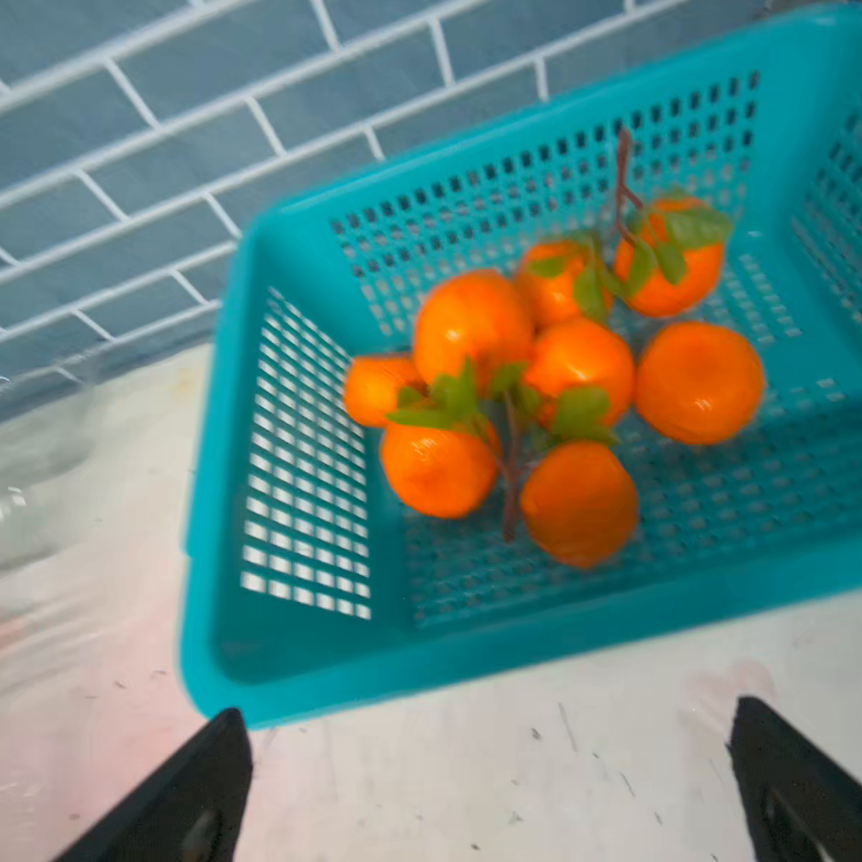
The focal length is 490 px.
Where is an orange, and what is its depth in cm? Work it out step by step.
Location: (697, 390)
Edge pixels: (684, 441), (714, 324)
Span in the image = √((714 - 684)² + (441 - 324)²) = 121 px
True span ≈ 6.0 cm
Depth = focal length · true span / span in the image = 490 · 6.0 / 121 = 24.3 cm
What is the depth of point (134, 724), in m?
0.289
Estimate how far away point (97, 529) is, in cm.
37.1
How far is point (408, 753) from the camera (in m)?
0.245
